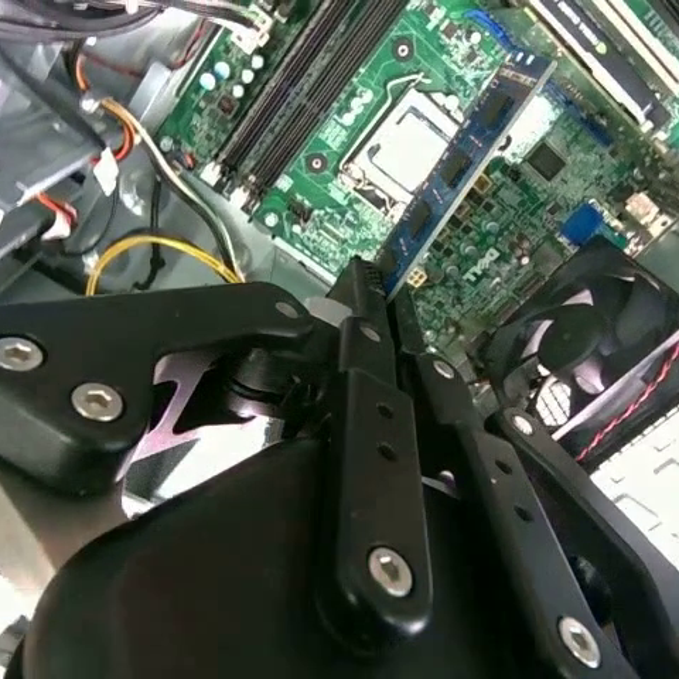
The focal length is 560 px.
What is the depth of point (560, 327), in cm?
27.7
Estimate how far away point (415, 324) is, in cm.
14.5
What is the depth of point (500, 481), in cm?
8.9
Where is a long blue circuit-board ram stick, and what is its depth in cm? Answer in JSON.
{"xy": [524, 74], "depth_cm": 14.4}
